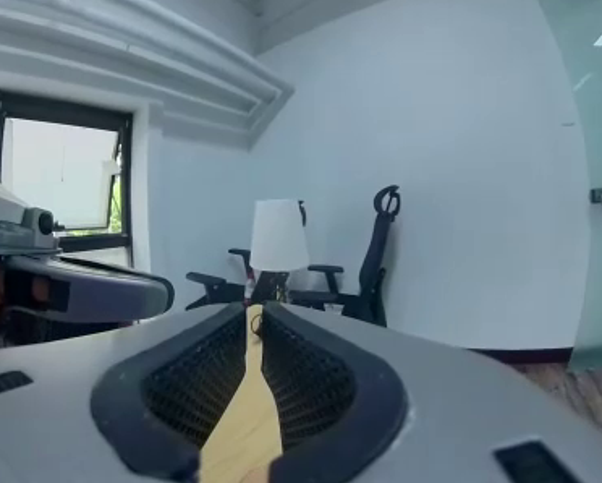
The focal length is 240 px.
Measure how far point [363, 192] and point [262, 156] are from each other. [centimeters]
around 88 cm
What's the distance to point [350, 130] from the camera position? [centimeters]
around 156 cm
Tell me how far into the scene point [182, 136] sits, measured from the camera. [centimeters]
around 143 cm
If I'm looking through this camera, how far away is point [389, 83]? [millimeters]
around 1374 mm
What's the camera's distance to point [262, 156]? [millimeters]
around 1944 mm
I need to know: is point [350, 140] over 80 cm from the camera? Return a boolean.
true
